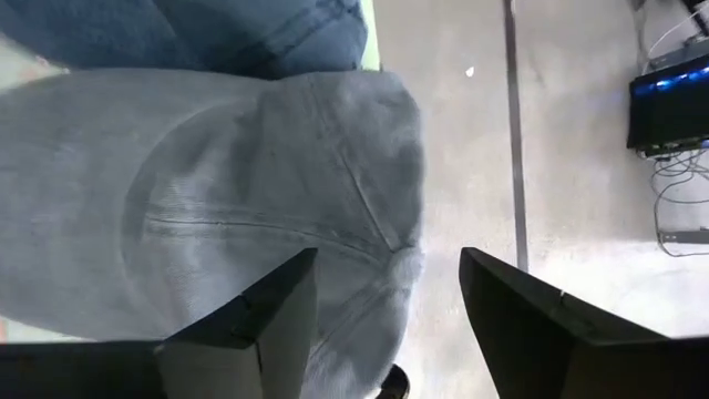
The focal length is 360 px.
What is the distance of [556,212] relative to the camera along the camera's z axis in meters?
1.896

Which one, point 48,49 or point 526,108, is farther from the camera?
point 526,108

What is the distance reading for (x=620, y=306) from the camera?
2.095 meters

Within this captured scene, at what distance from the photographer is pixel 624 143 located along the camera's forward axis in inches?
87.81

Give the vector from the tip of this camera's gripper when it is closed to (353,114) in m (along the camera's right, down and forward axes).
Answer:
(-0.013, -0.052, 0.030)

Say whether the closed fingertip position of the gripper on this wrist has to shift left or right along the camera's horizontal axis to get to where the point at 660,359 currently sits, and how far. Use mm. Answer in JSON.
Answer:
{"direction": "right", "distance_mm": 26}

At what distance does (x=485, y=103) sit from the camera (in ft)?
5.615

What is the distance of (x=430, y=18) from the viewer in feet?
5.226

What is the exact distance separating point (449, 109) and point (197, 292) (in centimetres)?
159.7

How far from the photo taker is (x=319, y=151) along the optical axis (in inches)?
5.51

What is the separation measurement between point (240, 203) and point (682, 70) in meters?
2.803

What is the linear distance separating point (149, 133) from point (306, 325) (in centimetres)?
12.5

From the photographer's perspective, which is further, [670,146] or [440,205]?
[670,146]

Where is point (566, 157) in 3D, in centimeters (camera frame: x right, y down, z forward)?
(113.3, -23.4, 196.6)

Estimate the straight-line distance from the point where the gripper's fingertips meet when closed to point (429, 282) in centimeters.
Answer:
145.1

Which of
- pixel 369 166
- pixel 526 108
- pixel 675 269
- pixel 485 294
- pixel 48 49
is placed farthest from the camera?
pixel 675 269

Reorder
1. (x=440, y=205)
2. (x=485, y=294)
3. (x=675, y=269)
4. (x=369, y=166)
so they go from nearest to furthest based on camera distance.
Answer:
1. (x=485, y=294)
2. (x=369, y=166)
3. (x=440, y=205)
4. (x=675, y=269)

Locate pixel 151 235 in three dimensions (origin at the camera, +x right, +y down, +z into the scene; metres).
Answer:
(-0.084, 0.014, 0.142)

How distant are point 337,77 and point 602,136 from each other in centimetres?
248.2

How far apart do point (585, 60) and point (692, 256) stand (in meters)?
1.606

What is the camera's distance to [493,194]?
66.73 inches

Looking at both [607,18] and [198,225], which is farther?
[607,18]

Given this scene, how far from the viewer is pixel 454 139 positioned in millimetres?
1609

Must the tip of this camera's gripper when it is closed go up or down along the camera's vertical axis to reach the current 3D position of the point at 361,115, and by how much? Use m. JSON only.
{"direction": "up", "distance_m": 0.051}

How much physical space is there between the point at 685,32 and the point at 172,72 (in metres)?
3.632

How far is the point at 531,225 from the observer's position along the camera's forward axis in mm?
1799

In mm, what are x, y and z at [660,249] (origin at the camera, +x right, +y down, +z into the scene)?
(1959, 324, 2320)
